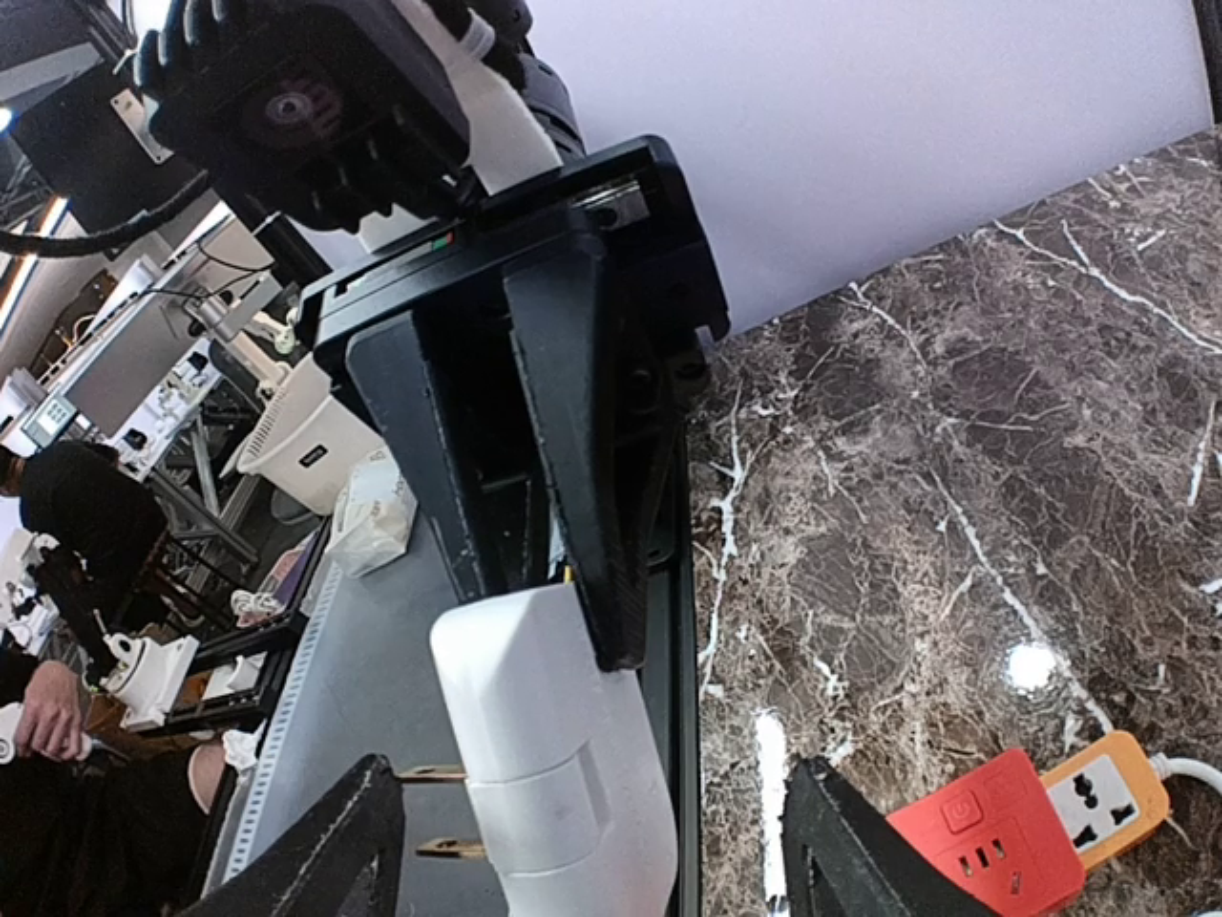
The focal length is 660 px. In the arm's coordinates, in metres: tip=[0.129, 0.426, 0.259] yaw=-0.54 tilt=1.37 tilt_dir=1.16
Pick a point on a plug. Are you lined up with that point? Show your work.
Plug: pixel (1110, 797)
Spot straight below the gripper: (595, 793)
Gap right in the picture ~ 0.114 m
Gap up in the picture ~ 0.017 m
Picture right, in the arm's axes = (cos(yaw), sin(yaw)) = (cos(-0.54), sin(-0.54)) = (0.858, -0.514)
Picture up, in the arm's axes = (-sin(yaw), cos(yaw)) = (0.514, 0.858)
Move = gap right * picture right + gap up * picture up = 0.114 * (0.858, -0.514) + 0.017 * (0.514, 0.858) = (0.107, -0.044) m
Goal = tip + move = (0.129, 0.426) + (0.107, -0.044) = (0.236, 0.382) m
Distance to move = sqrt(0.107**2 + (-0.044)**2) = 0.116 m
Lined up (within 0.02 m)? 0.116 >= 0.02, so no
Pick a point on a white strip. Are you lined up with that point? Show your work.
White strip: pixel (770, 730)
Spot straight below the gripper: (595, 793)
Gap right in the picture ~ -0.040 m (measured in the arm's xy plane; from this camera angle, the point appears right of the landing spot)
Gap up in the picture ~ 0.127 m
Picture right, in the arm's axes = (cos(yaw), sin(yaw)) = (cos(-0.54), sin(-0.54)) = (0.858, -0.514)
Picture up, in the arm's axes = (-sin(yaw), cos(yaw)) = (0.514, 0.858)
Move = gap right * picture right + gap up * picture up = -0.040 * (0.858, -0.514) + 0.127 * (0.514, 0.858) = (0.031, 0.130) m
Goal = tip + move = (0.129, 0.426) + (0.031, 0.130) = (0.160, 0.556) m
Distance to move = sqrt(0.031**2 + 0.130**2) = 0.134 m
Lined up (within 0.02 m)? 0.134 >= 0.02, so no
